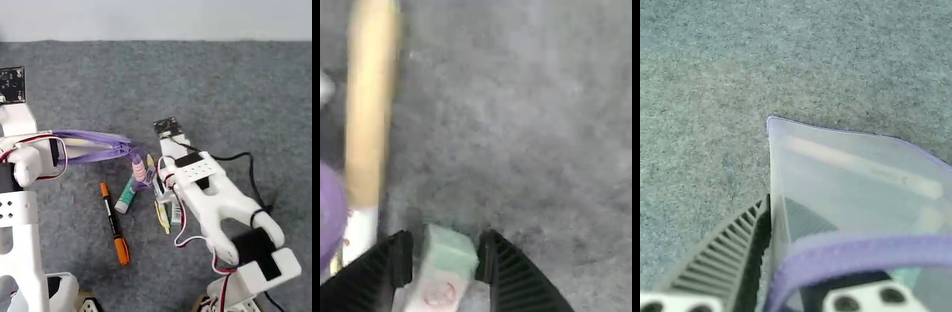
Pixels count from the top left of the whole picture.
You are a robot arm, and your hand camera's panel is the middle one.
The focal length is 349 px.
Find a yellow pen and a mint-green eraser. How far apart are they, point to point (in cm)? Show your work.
Yellow pen: pixel (371, 101), depth ~ 10.7 cm
Mint-green eraser: pixel (435, 295), depth ~ 11.7 cm
Difference in the image plane ~ 6.5 cm
Depth difference = 11.7 - 10.7 = 1.0 cm
Distance = sqrt(difference in the image plane**2 + depth difference**2) = sqrt(6.5**2 + 1.0**2) = 6.6 cm
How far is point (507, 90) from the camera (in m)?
0.11
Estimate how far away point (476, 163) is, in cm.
11.9
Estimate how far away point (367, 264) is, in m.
0.11
